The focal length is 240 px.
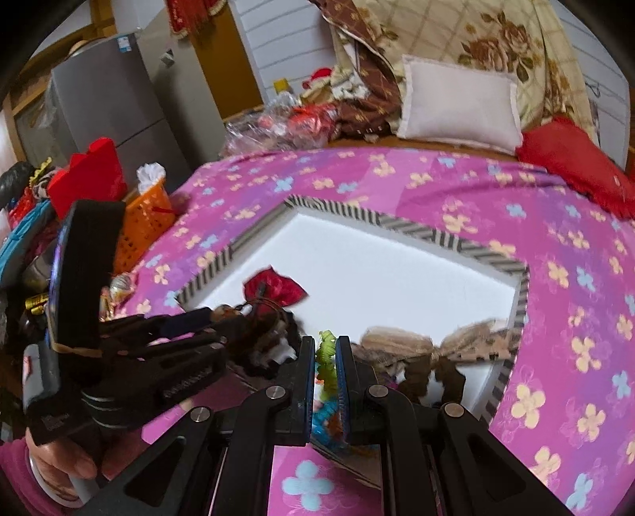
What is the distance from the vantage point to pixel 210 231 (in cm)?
43.5

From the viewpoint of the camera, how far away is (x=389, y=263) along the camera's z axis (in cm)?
26.5

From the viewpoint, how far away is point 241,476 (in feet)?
0.137

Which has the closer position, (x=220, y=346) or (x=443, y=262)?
(x=220, y=346)

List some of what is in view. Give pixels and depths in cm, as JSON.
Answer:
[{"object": "red bow clip", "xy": [274, 287], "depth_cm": 25.8}, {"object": "tan bow", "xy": [428, 341], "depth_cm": 16.4}]

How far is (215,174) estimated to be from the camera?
0.652m

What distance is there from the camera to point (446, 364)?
0.153m

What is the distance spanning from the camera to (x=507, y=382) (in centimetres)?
11.9

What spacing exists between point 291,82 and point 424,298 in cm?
113.3

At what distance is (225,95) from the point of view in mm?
971

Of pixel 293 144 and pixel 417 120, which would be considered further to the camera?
pixel 293 144

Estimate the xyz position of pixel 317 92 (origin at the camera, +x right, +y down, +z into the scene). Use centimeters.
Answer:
(-0.9, -72.6, 73.1)

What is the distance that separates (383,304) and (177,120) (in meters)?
1.820

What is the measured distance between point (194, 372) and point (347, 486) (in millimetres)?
137

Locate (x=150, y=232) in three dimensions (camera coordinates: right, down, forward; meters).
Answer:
(-0.402, -0.118, 0.475)

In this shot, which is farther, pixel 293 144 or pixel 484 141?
pixel 293 144

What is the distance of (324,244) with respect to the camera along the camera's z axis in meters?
0.312

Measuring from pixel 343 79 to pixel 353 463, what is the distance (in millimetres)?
1005
